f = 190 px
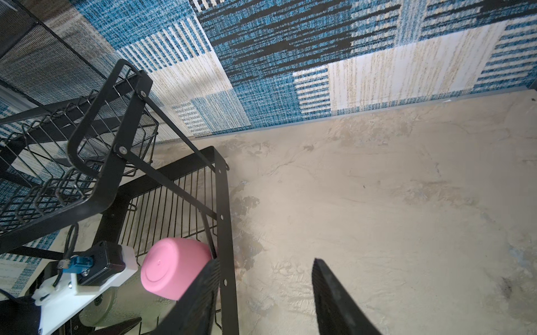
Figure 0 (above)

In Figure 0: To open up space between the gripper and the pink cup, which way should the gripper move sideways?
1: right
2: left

1

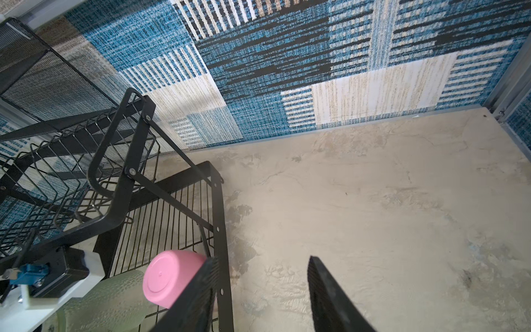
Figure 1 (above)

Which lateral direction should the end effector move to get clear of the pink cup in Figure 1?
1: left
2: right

2

